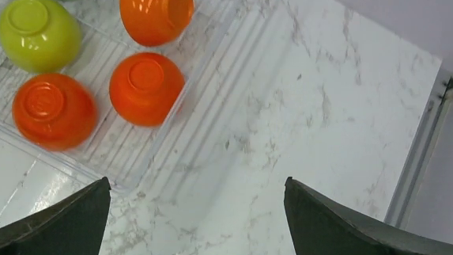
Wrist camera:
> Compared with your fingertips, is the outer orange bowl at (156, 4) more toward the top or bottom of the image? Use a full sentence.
The outer orange bowl at (156, 4) is nearer the top of the image than the fingertips.
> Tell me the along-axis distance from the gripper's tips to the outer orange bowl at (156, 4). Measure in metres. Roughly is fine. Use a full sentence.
The forward distance from the fingertips along the gripper's pointing direction to the outer orange bowl at (156, 4) is 0.32 m.
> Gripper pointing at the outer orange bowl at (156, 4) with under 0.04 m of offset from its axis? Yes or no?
No.
